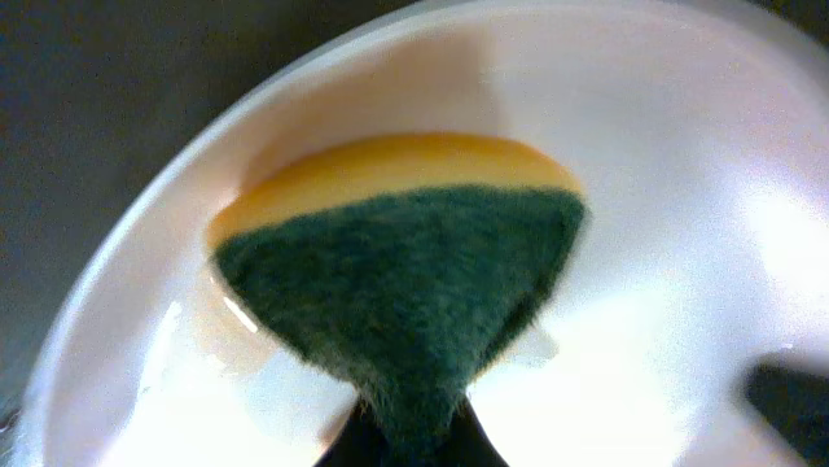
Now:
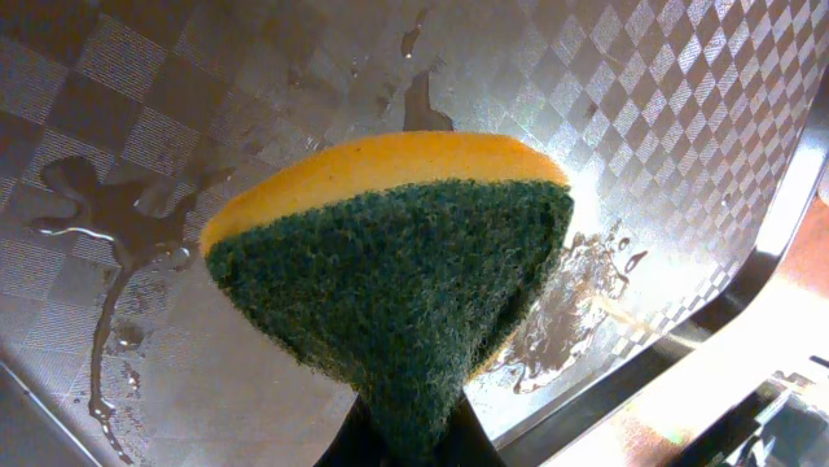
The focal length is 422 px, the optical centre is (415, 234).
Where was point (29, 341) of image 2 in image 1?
out of view
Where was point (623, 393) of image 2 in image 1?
out of view
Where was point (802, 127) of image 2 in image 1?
out of view
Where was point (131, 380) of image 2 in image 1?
out of view
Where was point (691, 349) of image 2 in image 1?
out of view
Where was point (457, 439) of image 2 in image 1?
on the gripper
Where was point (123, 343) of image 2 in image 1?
out of view
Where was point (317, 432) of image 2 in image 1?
out of view
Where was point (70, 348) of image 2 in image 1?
out of view
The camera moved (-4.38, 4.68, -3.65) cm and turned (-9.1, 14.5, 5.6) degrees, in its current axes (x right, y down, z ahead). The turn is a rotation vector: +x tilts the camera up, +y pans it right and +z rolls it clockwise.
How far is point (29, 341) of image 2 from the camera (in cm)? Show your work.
In image 1: out of view, so can't triangulate
Depth by eye ≈ 9.7 cm
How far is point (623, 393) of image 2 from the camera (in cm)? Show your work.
In image 1: out of view, so can't triangulate
Depth by eye ≈ 26.6 cm
